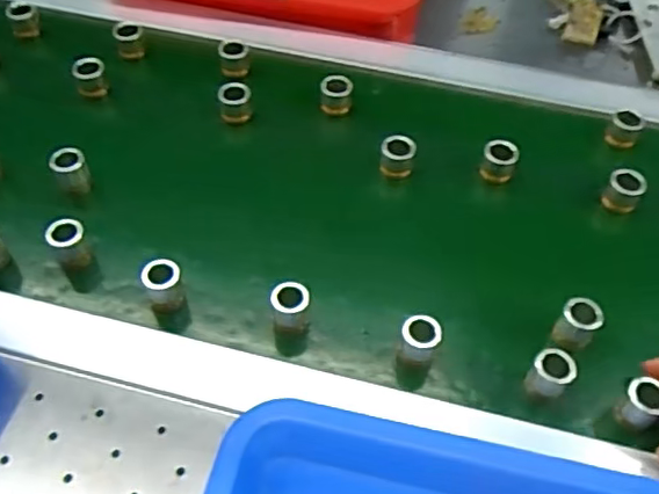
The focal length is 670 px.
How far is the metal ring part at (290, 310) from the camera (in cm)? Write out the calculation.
Endpoints: (290, 281), (290, 333)
Actual span ~ 3.4 cm
Span in pixels = 333 - 281 = 52 px
Depth = focal length * actual span / span in pixels = 670 * 3.4 / 52 = 43.8 cm
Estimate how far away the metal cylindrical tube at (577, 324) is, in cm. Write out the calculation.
Endpoints: (592, 299), (565, 349)
Actual span ~ 3.6 cm
Span in pixels = sqrt((592 - 565)**2 + (349 - 299)**2) = 57 px
Depth = focal length * actual span / span in pixels = 670 * 3.6 / 57 = 42.3 cm
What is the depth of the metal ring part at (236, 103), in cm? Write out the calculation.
Endpoints: (235, 81), (235, 124)
Actual span ~ 3.6 cm
Span in pixels = 124 - 81 = 43 px
Depth = focal length * actual span / span in pixels = 670 * 3.6 / 43 = 56.1 cm
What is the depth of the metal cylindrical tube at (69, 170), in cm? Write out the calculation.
Endpoints: (69, 146), (69, 192)
Actual span ~ 3.4 cm
Span in pixels = 192 - 146 = 46 px
Depth = focal length * actual span / span in pixels = 670 * 3.4 / 46 = 49.5 cm
